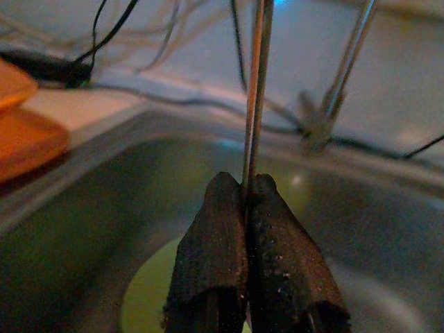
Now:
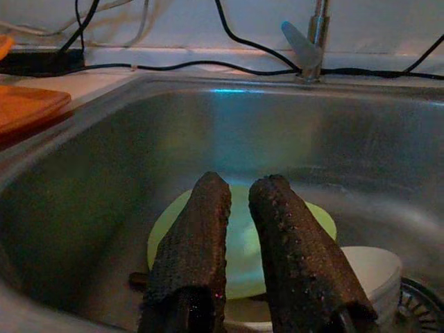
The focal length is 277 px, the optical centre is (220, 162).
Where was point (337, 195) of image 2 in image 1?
hidden
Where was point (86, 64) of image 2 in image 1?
[93, 80]
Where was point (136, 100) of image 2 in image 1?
[139, 140]
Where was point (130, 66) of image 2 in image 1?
[138, 92]
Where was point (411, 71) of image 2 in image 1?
[412, 156]
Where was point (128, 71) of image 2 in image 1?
[135, 97]
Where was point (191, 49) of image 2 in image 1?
[204, 87]
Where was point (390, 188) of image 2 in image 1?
[374, 268]
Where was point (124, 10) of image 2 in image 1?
[143, 37]
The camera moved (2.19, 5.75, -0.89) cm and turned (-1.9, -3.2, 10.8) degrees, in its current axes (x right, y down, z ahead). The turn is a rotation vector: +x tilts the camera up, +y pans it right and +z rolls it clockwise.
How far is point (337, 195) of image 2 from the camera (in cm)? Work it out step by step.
Same point in image 1: hidden, so can't triangulate
Depth by eye ~ 42.3 cm
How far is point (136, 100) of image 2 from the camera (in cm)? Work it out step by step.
Same point in image 1: (139, 140)
Lens distortion: small
Corrected for the turn = (139, 140) rotated by (1.9, 3.2, -10.8) degrees = (152, 145)
Parallax in y = 145 - 100 = 45 px
Pixels from centre = 145 - 162 = -17 px
Depth = (focal length * move down - pixels from centre * move ahead) / parallax = (277 * 5.75 - (-17) * (-0.89)) / 45 = (1592.75 - 15.13) / 45 = 1577.62 / 45 = 35.1 cm
